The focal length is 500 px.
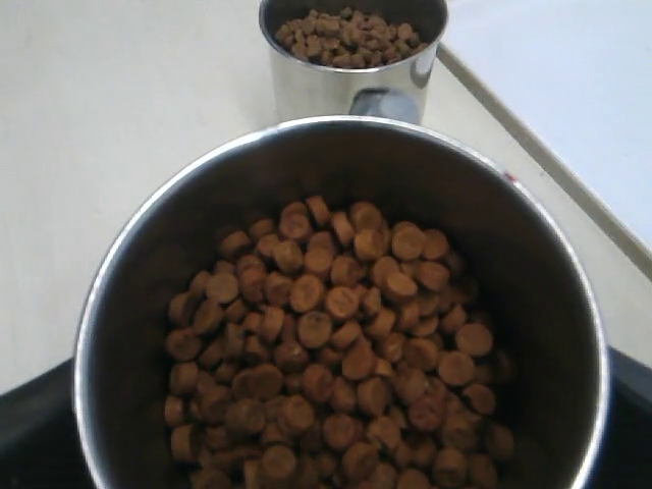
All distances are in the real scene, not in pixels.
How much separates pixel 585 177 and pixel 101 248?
254 mm

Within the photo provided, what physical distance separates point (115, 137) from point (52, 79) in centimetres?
7.2

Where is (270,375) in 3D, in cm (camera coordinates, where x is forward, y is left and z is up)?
(8.2, 0.9, -2.5)

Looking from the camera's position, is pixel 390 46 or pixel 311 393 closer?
pixel 311 393

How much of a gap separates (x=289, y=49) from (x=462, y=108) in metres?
0.117

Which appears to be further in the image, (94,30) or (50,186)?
(94,30)

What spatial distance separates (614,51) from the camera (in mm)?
338

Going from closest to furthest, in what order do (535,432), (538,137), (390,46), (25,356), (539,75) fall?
(535,432) < (25,356) < (390,46) < (538,137) < (539,75)

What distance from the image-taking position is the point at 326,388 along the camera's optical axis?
0.262 ft

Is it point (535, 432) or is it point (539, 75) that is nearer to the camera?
point (535, 432)

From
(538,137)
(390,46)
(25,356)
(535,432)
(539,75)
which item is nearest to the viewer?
(535,432)

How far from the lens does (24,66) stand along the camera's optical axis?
330mm

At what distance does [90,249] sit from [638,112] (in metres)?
0.318

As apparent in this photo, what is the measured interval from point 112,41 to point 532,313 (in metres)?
0.346

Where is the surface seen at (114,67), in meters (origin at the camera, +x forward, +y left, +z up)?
(0.330, 0.137, 0.102)

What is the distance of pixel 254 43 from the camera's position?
0.347 meters

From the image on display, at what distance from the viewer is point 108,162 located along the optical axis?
28.2 cm

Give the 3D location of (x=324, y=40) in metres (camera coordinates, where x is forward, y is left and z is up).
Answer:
(0.251, 0.000, 0.092)

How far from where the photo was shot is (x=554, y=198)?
0.885 ft

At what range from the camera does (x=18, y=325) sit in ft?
0.740

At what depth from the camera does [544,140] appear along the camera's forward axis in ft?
0.952

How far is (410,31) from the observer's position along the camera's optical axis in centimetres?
25.7
